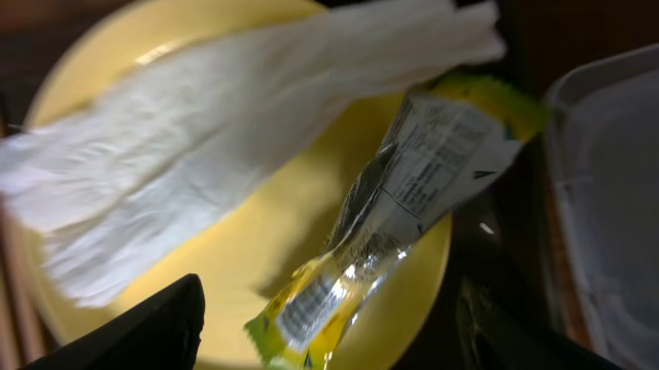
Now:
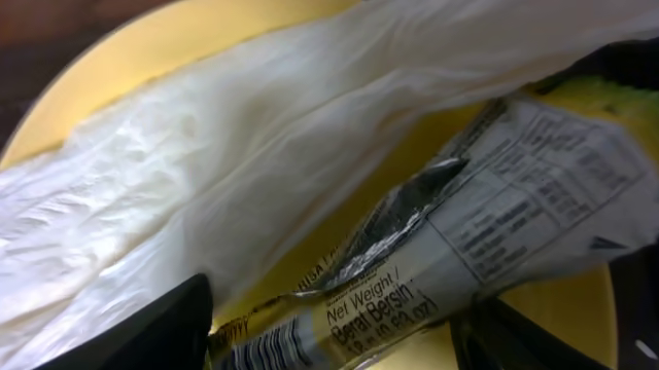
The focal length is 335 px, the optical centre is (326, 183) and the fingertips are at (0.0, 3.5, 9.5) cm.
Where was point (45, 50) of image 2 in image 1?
[44, 35]
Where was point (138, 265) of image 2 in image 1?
[152, 194]
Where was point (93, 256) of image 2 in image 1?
[117, 188]
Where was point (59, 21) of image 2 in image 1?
[53, 9]
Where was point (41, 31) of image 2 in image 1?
[38, 18]
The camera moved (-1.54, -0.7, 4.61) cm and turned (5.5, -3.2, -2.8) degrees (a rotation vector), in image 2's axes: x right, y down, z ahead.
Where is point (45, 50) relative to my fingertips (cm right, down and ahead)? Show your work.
Match in image 1: (44, 35)
Lens distortion: small
Corrected for the turn = (44, 35) rotated by (-5.5, 3.2, 2.8) degrees = (90, 65)
Parallax in x = 90 - 45 = 45 px
Pixels from centre = 90 - 326 = -236 px
Depth = (focal length * move right - pixels from centre * move ahead) / parallax = (335 * (-1.54) - (-236) * 4.61) / 45 = (-515.9 - (-1087.96)) / 45 = 572.06 / 45 = 12.7 cm
Right of the camera: about -10.8 cm
Down from the camera: about -5.1 cm
Offset = (right, down, depth) - fingertips = (-10.8, -5.1, 12.7) - (0.0, 3.5, 9.5) = (-10.8, -8.6, 3.2) cm
Between the fingers? no
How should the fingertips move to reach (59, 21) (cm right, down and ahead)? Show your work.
Match in image 1: (53, 9)
Lens distortion: small
Corrected for the turn = (53, 9) rotated by (-5.5, 3.2, 2.8) degrees = (101, 43)
Parallax in x = 101 - 59 = 42 px
Pixels from centre = 101 - 326 = -225 px
Depth = (focal length * move right - pixels from centre * move ahead) / parallax = (335 * (-1.54) - (-225) * 4.61) / 42 = (-515.9 - (-1037.25)) / 42 = 521.35 / 42 = 12.4 cm
Right of the camera: about -10.0 cm
Down from the camera: about -6.2 cm
Offset = (right, down, depth) - fingertips = (-10.0, -6.2, 12.4) - (0.0, 3.5, 9.5) = (-10.0, -9.7, 2.9) cm
Between the fingers? no
